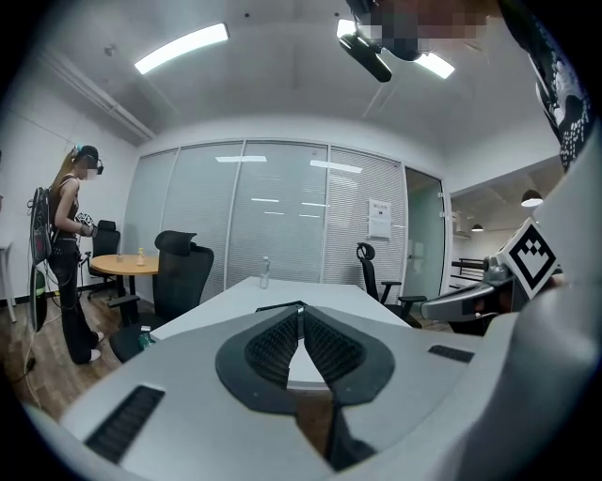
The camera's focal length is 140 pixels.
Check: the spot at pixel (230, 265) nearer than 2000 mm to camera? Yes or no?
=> Yes
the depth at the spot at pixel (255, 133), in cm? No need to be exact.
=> Somewhere near 159 cm.
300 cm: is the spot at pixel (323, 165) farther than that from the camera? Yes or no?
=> No
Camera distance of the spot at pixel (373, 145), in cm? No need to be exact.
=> Roughly 163 cm from the viewpoint.
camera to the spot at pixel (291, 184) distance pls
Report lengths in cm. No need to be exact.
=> Around 156 cm.
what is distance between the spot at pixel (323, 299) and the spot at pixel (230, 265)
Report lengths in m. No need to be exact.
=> About 1.13 m, straight-line.
